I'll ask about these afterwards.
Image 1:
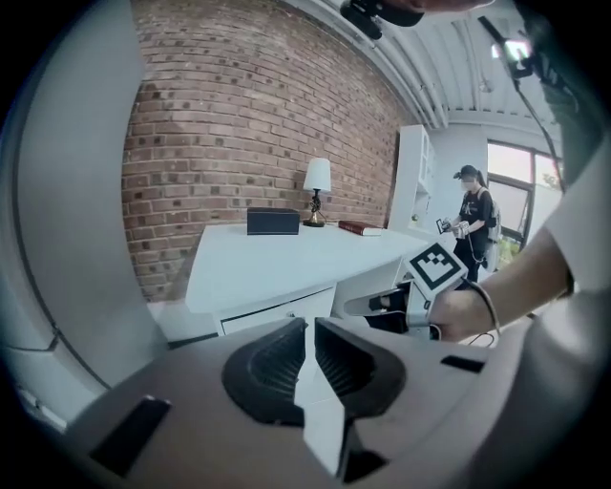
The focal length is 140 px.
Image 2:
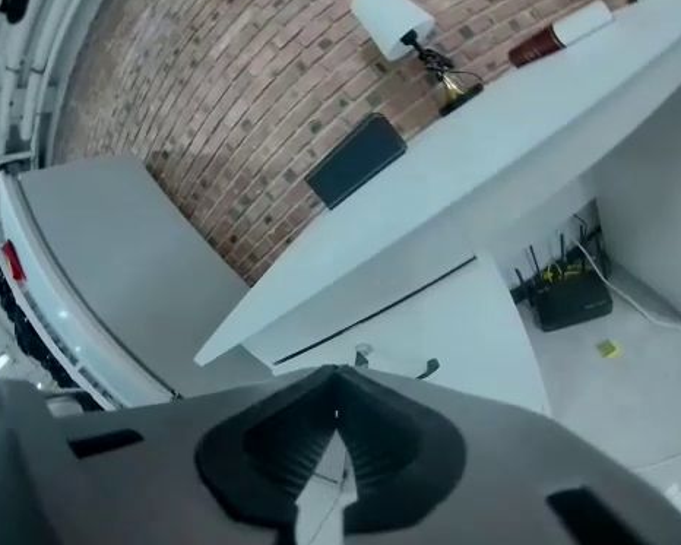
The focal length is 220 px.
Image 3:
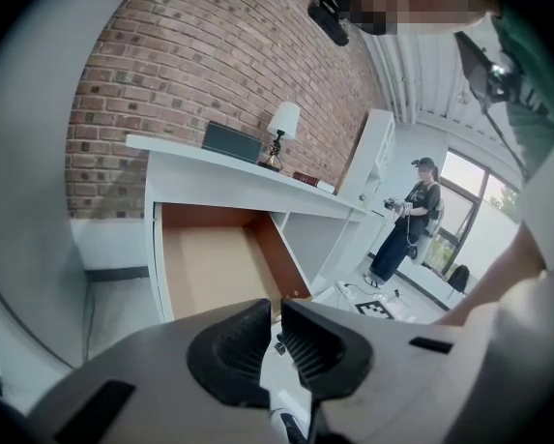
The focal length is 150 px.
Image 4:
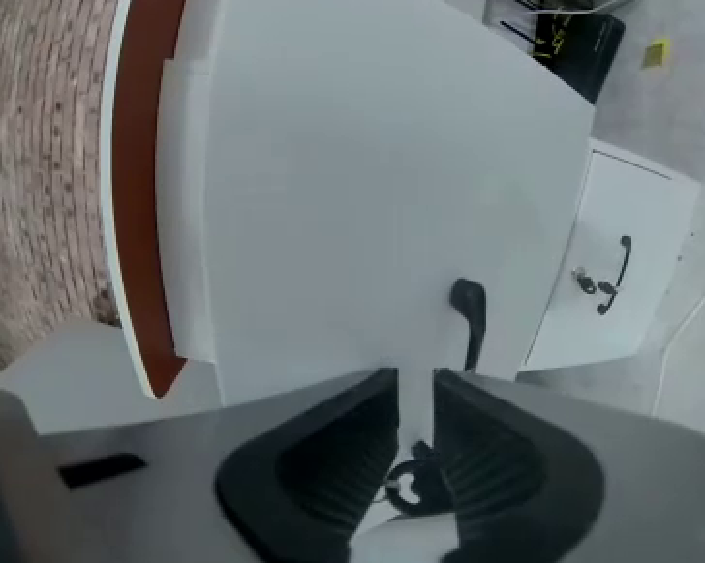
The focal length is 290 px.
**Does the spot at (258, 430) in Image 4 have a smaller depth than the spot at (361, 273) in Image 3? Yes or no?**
Yes

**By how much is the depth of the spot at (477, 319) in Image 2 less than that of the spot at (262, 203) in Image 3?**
106 mm

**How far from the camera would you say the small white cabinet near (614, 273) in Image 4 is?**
275 mm

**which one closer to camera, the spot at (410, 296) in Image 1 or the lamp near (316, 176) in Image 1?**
The spot at (410, 296) in Image 1

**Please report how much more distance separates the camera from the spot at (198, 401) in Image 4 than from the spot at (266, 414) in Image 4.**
616 mm

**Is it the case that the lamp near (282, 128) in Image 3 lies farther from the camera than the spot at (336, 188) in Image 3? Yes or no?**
No

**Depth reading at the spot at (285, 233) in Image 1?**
571 mm

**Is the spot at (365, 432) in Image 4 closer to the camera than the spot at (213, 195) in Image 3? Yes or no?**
Yes

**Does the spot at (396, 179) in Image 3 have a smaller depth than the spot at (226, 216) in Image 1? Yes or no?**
No

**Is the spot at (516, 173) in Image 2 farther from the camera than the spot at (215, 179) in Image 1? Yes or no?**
No

